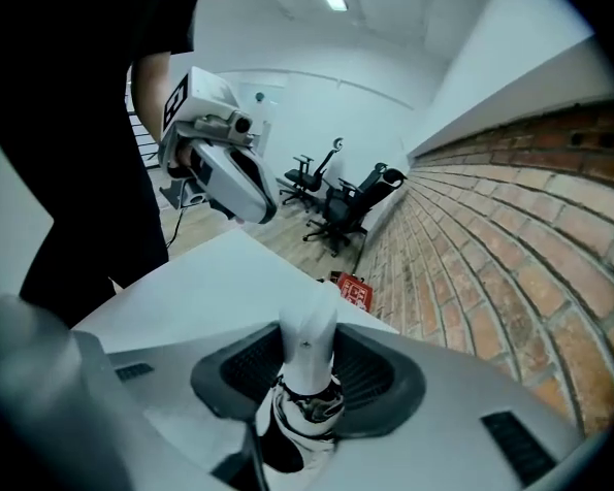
### Is the distance from the camera to the umbrella seen at (309, 355) greater than the distance to the spot at (393, 115)?
No

### Estimate the distance between the camera and the spot at (185, 225). I need it in m. Leave out the unit.
1.355

### Can you tell how far the spot at (250, 192) is from the camera? I need it in m. Leave out the unit.
0.122

### which is nearer, the spot at (291, 129) or the spot at (419, 315)
spot at (419, 315)

### So which is further, the spot at (217, 237) or the spot at (276, 138)?
spot at (276, 138)

### How far are the spot at (291, 129) and the spot at (393, 115) from each other? I need it in m. Leave out the unit.
1.684

